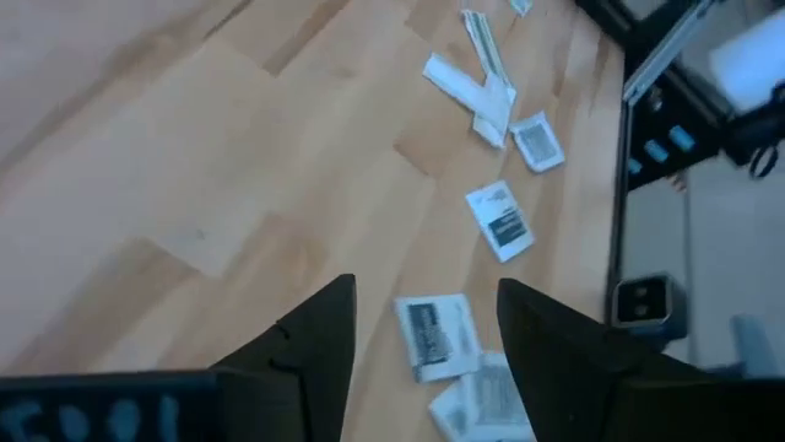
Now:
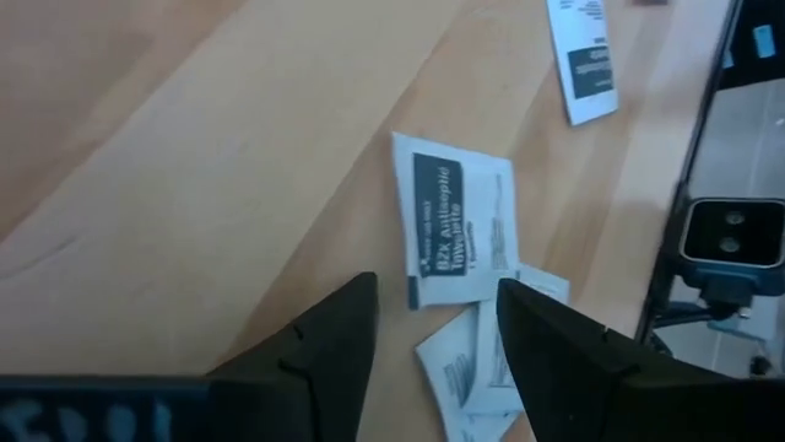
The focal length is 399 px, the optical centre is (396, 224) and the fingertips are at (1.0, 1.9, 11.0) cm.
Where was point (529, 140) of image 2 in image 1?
[474, 279]
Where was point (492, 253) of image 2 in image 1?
[462, 346]
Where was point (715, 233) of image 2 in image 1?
[632, 304]
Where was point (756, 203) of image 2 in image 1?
[650, 278]
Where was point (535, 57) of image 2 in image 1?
[467, 234]
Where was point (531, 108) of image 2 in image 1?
[471, 262]
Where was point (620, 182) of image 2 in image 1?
[553, 284]
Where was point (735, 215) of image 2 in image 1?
[641, 289]
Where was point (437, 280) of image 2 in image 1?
[431, 366]
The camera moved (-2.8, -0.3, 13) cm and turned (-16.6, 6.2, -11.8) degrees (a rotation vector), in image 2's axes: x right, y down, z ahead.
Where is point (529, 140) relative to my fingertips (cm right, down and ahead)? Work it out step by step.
Same point in image 1: (474, 279)
Lens distortion: small
With the camera's turn undone = (474, 279) rotated by (16.6, -6.2, 11.8) degrees = (429, 174)
Disparity in x = 429 - 529 = -100 px
Pixels from centre = 429 - 396 = 33 px
Depth = (focal length × move right - pixels from centre × move ahead) / disparity = (399 × (-2.8) - 33 × 13) / (-100) = (-1117.2 - 429) / (-100) = -1546.2 / (-100) = 15.5 cm
Right of the camera = (x - centre x) × depth / focal length = (529 - 396) × 15.5 / 399 = 5.2 cm
Down from the camera = (y - centre y) × depth / focal length = (140 - 224) × 15.5 / 399 = -3.3 cm
Offset = (right, down, depth) - fingertips = (5.2, -3.3, 15.5) - (1.0, 1.9, 11.0) = (4.2, -5.2, 4.5) cm
Between the fingers? no
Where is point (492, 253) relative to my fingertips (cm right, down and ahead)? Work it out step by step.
Same point in image 1: (462, 346)
Lens distortion: small
With the camera's turn undone = (462, 346) rotated by (16.6, -6.2, 11.8) degrees = (403, 233)
Disparity in x = 403 - 492 = -89 px
Pixels from centre = 403 - 396 = 7 px
Depth = (focal length × move right - pixels from centre × move ahead) / disparity = (399 × (-2.8) - 7 × 13) / (-89) = (-1117.2 - 91) / (-89) = -1208.2 / (-89) = 13.6 cm
Right of the camera = (x - centre x) × depth / focal length = (492 - 396) × 13.6 / 399 = 3.3 cm
Down from the camera = (y - centre y) × depth / focal length = (253 - 224) × 13.6 / 399 = 1.0 cm
Offset = (right, down, depth) - fingertips = (3.3, 1.0, 13.6) - (1.0, 1.9, 11.0) = (2.3, -0.9, 2.6) cm
Between the fingers? no
